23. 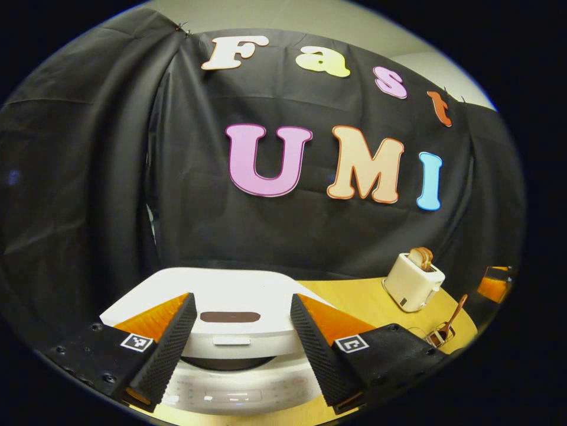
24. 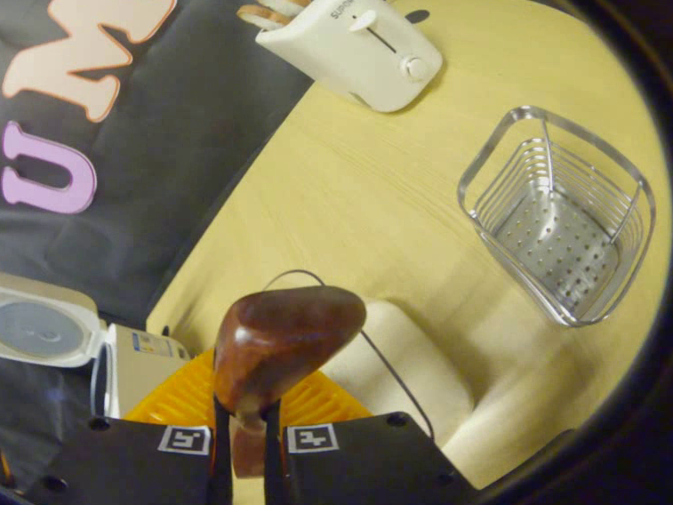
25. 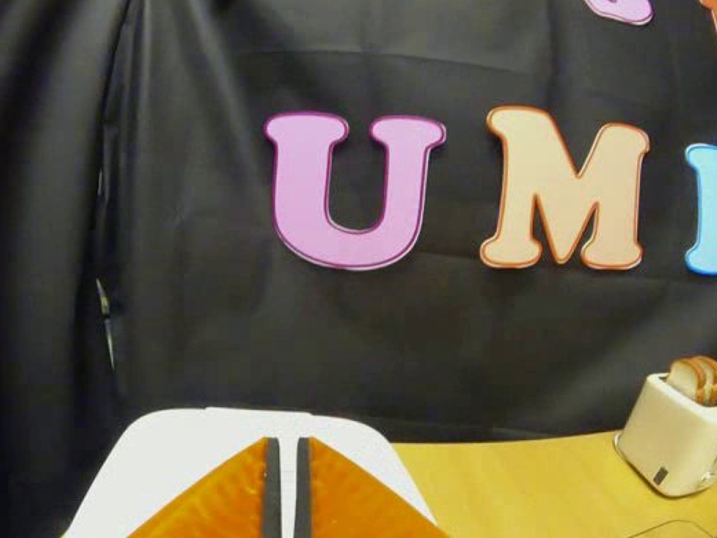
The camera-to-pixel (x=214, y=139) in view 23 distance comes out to 59.0 centimetres.
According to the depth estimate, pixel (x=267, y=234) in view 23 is 68.6 centimetres from the camera.
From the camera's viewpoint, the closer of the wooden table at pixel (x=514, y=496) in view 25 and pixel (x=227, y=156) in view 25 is the wooden table at pixel (x=514, y=496) in view 25.
